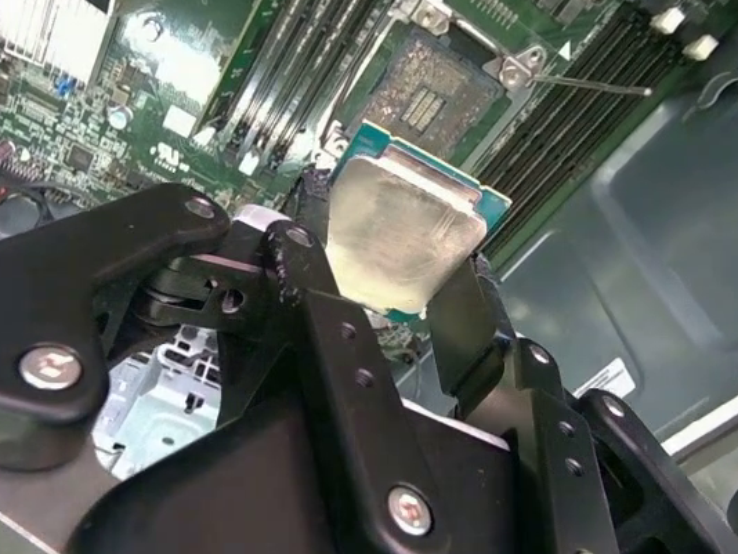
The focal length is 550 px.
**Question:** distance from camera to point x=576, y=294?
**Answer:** 249mm.

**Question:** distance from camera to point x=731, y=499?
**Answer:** 319mm.

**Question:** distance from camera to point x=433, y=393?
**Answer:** 314mm.

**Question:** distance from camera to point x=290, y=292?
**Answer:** 93mm.

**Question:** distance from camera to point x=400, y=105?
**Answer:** 254mm.

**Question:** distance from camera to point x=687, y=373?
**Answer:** 183mm.

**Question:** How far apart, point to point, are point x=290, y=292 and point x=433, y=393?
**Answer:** 235mm.

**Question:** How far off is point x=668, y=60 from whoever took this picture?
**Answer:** 241mm.

